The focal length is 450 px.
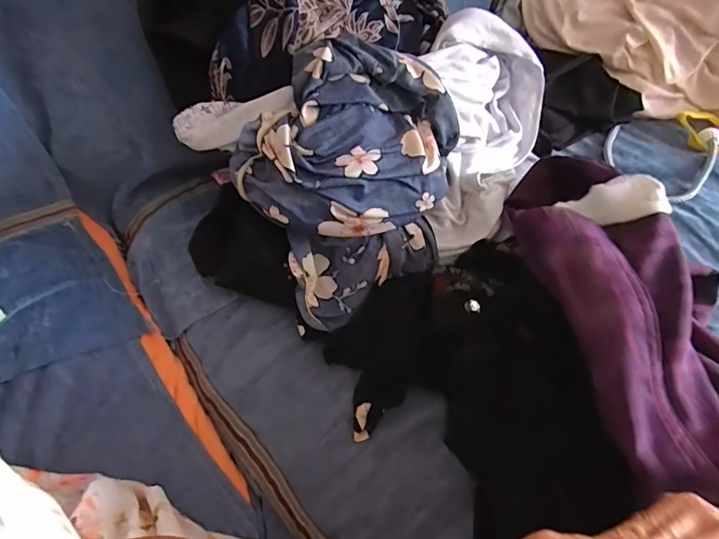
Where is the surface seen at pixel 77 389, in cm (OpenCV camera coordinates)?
(-25.3, 10.7, 40.3)

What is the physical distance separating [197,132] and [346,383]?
26.6 centimetres

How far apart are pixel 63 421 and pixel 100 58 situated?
1.148 ft

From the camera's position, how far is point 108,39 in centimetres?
45.3

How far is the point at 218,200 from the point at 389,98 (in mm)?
212

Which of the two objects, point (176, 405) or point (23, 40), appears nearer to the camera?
point (176, 405)

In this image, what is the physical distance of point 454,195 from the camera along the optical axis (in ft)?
1.449

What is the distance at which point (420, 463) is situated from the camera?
0.357m

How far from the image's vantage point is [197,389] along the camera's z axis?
1.427 ft

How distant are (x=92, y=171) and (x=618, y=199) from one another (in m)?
0.525

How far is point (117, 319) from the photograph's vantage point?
17.34 inches

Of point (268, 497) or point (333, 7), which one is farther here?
point (333, 7)

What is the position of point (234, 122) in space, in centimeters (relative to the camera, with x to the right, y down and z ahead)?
(-11.5, -13.5, 41.3)

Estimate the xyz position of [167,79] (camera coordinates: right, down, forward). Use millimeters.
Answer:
(-197, -195, 461)

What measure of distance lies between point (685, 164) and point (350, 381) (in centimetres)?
50.4

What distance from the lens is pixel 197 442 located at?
0.396 metres

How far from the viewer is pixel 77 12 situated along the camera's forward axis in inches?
17.86

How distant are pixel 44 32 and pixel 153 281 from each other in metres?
0.274

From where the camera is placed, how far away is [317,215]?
0.383 meters

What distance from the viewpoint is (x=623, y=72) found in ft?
2.017

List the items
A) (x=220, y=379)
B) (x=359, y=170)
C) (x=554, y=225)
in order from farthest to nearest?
(x=220, y=379) → (x=359, y=170) → (x=554, y=225)

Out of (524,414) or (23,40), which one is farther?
(23,40)

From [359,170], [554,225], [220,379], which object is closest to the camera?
[554,225]
